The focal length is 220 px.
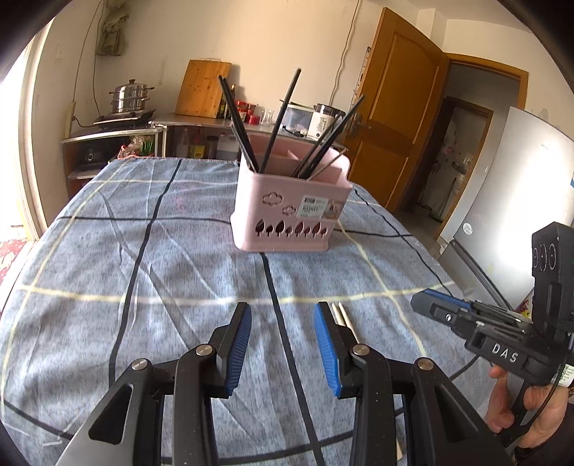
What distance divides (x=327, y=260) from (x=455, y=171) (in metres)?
4.10

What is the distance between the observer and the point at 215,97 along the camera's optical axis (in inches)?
47.03

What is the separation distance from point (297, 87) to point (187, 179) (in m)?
1.44

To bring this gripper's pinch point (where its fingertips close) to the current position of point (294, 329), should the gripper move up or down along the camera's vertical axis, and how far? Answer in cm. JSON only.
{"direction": "down", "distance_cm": 4.7}

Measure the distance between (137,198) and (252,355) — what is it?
0.34 meters

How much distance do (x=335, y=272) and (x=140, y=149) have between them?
129.4cm

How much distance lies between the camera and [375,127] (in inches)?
51.75

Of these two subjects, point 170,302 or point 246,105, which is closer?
point 170,302

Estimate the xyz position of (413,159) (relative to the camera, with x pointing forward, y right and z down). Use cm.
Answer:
(155.7, 111.7, -79.2)

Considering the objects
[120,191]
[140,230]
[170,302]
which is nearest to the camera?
[170,302]

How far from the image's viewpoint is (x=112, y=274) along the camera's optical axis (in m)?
0.20

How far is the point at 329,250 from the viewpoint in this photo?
0.35 metres

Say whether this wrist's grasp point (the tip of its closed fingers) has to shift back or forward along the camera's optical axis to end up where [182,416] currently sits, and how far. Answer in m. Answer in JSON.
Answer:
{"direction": "back", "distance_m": 0.086}

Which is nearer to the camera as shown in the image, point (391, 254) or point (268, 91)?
point (391, 254)

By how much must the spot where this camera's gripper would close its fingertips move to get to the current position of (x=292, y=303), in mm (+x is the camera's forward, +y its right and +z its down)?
(114, 10, 24)

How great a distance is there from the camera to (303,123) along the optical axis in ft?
4.35

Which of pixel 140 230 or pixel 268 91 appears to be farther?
pixel 268 91

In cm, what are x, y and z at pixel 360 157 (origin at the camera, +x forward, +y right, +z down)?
(146.1, 56.6, -68.9)

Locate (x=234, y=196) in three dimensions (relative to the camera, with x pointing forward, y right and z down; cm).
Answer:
(40.5, -9.6, -10.4)

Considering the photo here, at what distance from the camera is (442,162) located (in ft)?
8.79

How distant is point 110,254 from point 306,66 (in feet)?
5.76

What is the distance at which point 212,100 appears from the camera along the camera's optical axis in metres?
1.20

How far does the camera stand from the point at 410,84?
3.576ft

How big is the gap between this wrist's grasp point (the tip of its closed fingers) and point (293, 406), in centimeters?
10.0

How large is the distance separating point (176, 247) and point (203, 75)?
150.4 cm

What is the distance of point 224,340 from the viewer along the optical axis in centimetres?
8.6

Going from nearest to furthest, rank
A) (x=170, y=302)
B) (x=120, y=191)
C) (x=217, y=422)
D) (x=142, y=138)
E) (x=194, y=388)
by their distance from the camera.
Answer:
(x=194, y=388) → (x=217, y=422) → (x=170, y=302) → (x=120, y=191) → (x=142, y=138)
